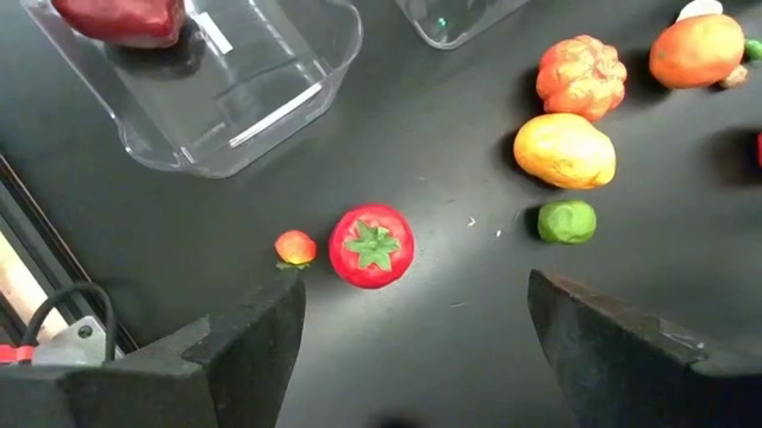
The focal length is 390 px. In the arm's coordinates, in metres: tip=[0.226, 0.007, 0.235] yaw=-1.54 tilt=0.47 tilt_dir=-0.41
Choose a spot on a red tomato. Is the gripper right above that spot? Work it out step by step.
Red tomato: at (372, 247)
Spot straight below the gripper: (347, 262)
Error right in the image ≈ 0.018 m
Error up in the image ≈ 0.011 m
Image right, in the arm's axes = (cos(yaw), sin(yaw)) = (cos(-1.54), sin(-1.54)) = (0.031, -1.000)
Image up, in the arm's axes = (-sin(yaw), cos(yaw)) = (1.000, 0.031)
Move = error right · image right + error up · image up = 0.018 · (0.031, -1.000) + 0.011 · (1.000, 0.031) = (0.012, -0.018) m
Goal = tip + move = (0.226, 0.007) + (0.012, -0.018) = (0.238, -0.011) m
Length of the move = √(0.012² + (-0.018)²) = 0.022 m
Lined up (within 0.02 m)? 0.022 ≥ 0.02, so no
